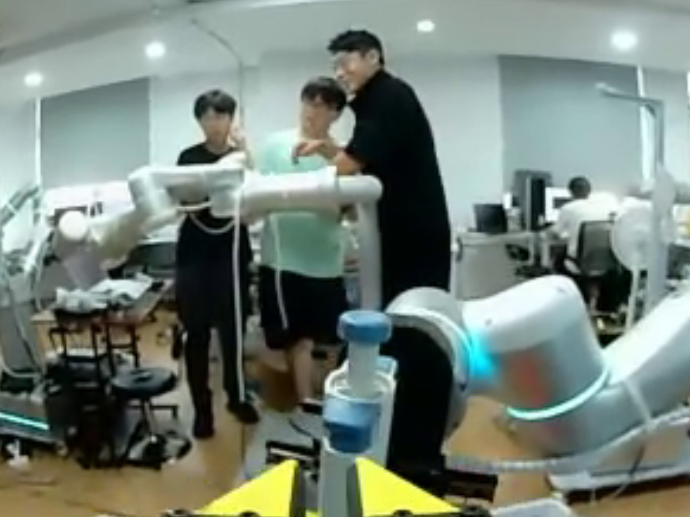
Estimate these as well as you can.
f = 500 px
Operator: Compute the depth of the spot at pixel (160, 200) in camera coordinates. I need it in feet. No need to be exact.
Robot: around 4 ft
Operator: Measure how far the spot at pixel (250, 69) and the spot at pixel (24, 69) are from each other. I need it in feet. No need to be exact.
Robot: around 7 ft
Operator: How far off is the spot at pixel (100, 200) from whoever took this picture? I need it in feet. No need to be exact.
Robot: around 17 ft
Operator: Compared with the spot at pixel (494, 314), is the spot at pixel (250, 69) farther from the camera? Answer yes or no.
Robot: yes
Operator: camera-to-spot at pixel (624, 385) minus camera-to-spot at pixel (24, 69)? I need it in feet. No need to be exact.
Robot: around -11 ft
